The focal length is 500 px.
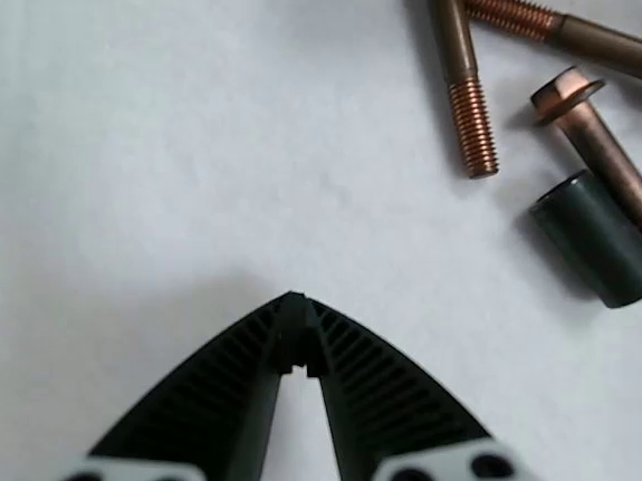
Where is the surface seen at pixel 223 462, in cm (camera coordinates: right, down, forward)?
(-1.5, 3.5, 8.0)

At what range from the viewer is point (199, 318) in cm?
14.7

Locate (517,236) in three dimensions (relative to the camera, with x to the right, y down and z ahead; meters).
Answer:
(0.057, -0.001, 0.145)

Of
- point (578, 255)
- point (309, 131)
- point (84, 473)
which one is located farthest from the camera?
point (309, 131)

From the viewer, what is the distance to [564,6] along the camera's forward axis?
6.14 inches

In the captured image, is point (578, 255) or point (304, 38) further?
point (304, 38)

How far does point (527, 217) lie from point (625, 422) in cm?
6.2

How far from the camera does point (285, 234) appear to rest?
0.149 meters

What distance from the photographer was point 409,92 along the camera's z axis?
0.154 m

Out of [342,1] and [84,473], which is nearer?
[84,473]

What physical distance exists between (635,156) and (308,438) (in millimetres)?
125

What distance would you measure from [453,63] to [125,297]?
117 mm

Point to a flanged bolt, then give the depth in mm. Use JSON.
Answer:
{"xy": [606, 164], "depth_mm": 137}

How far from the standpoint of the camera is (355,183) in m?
0.151

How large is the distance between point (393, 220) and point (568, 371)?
6.4 centimetres

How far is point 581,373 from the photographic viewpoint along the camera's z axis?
139 mm

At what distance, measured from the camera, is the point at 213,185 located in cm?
15.3

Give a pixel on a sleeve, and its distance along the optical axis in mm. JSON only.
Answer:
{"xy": [594, 238], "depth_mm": 130}

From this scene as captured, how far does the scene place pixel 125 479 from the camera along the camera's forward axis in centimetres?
7.4
